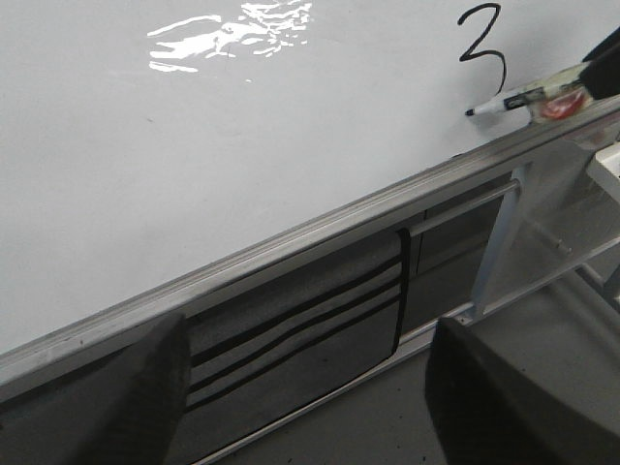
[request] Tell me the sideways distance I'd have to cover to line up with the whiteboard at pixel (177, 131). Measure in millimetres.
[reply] My estimate is 80 mm to the left.
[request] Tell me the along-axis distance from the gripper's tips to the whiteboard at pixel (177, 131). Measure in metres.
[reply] Approx. 0.20 m.
